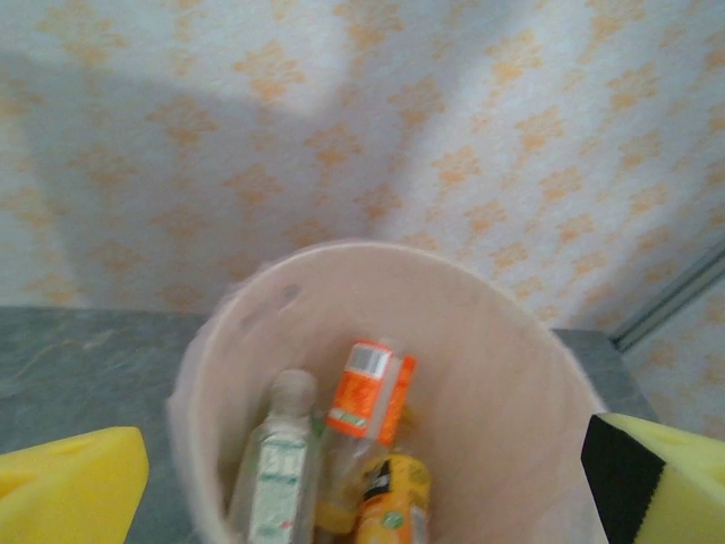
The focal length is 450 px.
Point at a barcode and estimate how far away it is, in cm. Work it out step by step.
Position in the image: (368, 359)
Endpoints: (350, 354), (386, 365)
Size in the image = sqrt((386 - 350)^2 + (365 - 354)^2) = 38 px
Actual size: about 3.3 cm
Distance = focal length * actual size / size in the image = 450 * 3.3 / 38 = 39.1 cm
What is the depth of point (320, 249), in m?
0.321
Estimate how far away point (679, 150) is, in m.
0.524
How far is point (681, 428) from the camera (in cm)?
73.5
